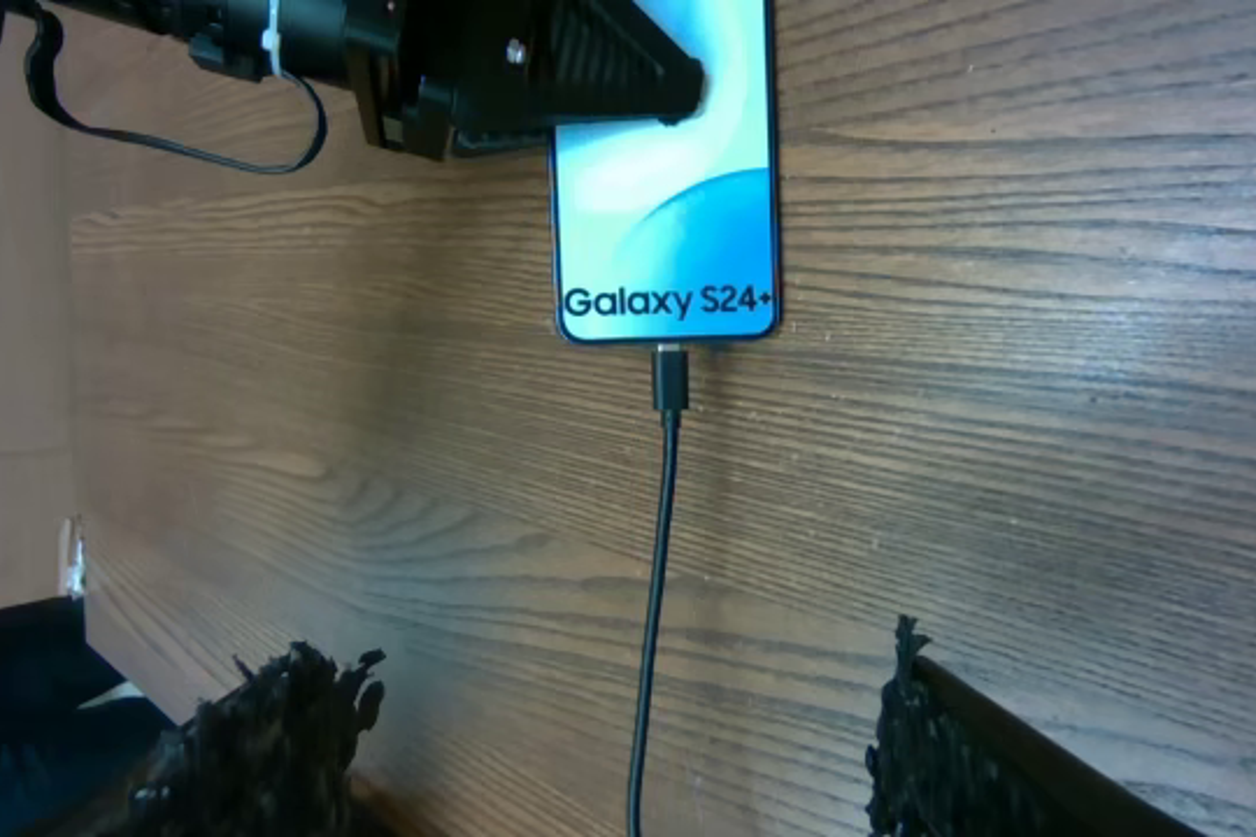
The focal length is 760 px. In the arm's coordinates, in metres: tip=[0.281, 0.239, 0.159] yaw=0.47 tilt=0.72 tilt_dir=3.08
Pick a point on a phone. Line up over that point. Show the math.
Phone: pixel (664, 187)
Where the gripper would land: (960, 495)
Gap right in the picture ≈ -0.093 m
Gap up in the picture ≈ 0.098 m
Picture right, in the arm's axes = (cos(yaw), sin(yaw)) = (cos(0.47), sin(0.47)) = (0.892, 0.453)
Picture up, in the arm's axes = (-sin(yaw), cos(yaw)) = (-0.453, 0.892)
Move = gap right × picture right + gap up × picture up = -0.093 × (0.892, 0.453) + 0.098 × (-0.453, 0.892) = (-0.127, 0.045) m
Goal = tip + move = (0.281, 0.239) + (-0.127, 0.045) = (0.154, 0.284) m
Length of the move = √((-0.127)² + 0.045²) = 0.135 m
Already lined up (within 0.02 m)? 0.135 ≥ 0.02, so no
